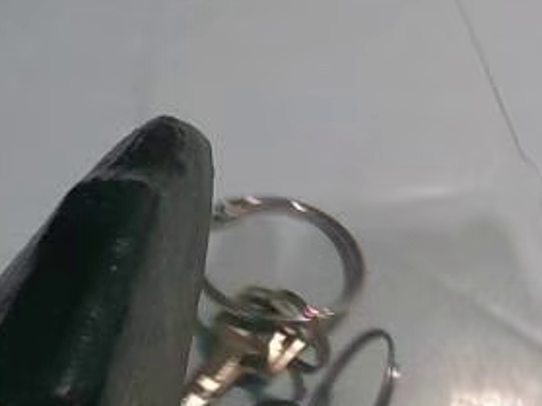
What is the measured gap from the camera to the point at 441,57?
0.258 meters

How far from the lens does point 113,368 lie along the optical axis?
0.065 meters

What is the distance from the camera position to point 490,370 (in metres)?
0.177

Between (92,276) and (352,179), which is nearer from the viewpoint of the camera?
(92,276)

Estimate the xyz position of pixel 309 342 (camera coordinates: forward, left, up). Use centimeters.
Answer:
(17.4, -0.9, -3.0)

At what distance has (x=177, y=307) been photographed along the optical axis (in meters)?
0.085

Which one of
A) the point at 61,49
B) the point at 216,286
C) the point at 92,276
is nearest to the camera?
the point at 92,276

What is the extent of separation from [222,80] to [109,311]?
6.88 inches

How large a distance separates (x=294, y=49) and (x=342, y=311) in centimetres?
10.0

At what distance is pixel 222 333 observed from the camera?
0.568ft

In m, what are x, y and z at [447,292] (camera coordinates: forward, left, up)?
(0.191, -0.043, -0.021)

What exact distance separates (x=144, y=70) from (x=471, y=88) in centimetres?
10.3

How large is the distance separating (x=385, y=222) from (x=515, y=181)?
1.78 inches

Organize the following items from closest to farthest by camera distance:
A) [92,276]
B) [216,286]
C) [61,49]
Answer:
[92,276]
[216,286]
[61,49]

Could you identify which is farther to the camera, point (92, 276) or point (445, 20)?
point (445, 20)

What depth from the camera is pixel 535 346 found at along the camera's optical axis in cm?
18.3

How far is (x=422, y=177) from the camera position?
8.55 inches

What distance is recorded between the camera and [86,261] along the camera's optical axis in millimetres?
68

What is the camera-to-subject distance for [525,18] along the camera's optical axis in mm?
283

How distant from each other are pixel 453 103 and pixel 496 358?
0.297 feet

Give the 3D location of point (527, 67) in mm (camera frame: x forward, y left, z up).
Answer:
(262, -88, 46)

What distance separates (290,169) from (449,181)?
0.147 feet
